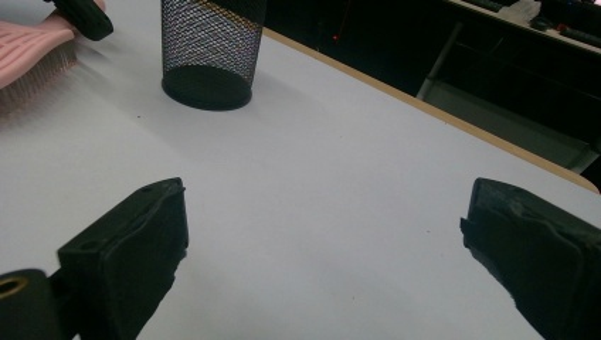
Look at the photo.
Q: distance between the brush located at (27, 43) and the spot at (203, 259)? Round it. Tell me briefly. Answer: I'd say 21 centimetres.
How far from the camera would you say the spot at (175, 305) is? Round it. Tell me briefly. Answer: The spot at (175, 305) sits about 14 centimetres away.
What's the distance from my viewpoint to the brush located at (27, 43)? Round it. Tell me briefly. Answer: The brush located at (27, 43) sits about 22 centimetres away.
Looking at this photo, is the spot at (51, 119) or the spot at (489, 91) farther from where the picture was taken? Tell me briefly. Answer: The spot at (489, 91).
distance camera the spot at (379, 26)
Round it. Tell me briefly. Answer: Approximately 168 centimetres.
